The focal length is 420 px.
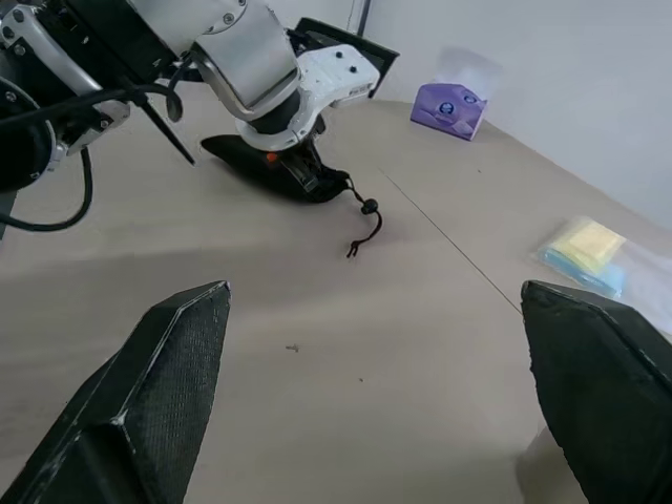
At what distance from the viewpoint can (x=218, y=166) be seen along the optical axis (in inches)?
17.96

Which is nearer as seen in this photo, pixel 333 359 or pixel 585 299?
pixel 585 299

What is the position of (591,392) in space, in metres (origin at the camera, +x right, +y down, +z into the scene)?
(0.046, 0.024, 0.072)

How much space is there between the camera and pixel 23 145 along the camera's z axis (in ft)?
0.653

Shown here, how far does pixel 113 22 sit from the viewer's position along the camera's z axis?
207 mm

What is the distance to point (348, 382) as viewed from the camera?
26.7cm

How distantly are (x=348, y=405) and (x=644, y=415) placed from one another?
0.681ft

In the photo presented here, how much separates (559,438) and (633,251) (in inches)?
19.84

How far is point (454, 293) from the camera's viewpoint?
1.201 ft

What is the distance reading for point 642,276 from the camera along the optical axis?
17.30 inches

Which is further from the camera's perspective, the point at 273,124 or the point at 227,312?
the point at 273,124

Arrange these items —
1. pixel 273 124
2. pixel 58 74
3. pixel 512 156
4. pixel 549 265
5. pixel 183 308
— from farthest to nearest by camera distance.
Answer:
pixel 512 156
pixel 549 265
pixel 273 124
pixel 58 74
pixel 183 308

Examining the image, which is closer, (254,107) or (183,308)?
(183,308)

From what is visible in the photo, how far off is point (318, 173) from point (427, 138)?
13.98 inches

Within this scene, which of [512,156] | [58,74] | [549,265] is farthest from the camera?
[512,156]

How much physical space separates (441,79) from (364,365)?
633 mm

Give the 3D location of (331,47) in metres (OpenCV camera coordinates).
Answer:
(0.000, -0.168, 0.335)

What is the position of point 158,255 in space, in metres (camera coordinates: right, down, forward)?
(-0.136, 0.002, 0.325)

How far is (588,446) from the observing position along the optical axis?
72 mm

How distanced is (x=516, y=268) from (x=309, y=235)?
0.213 m

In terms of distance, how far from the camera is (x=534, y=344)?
0.093 metres

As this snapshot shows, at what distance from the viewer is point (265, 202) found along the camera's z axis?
1.375 feet

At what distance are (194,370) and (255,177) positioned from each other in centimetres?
37.3
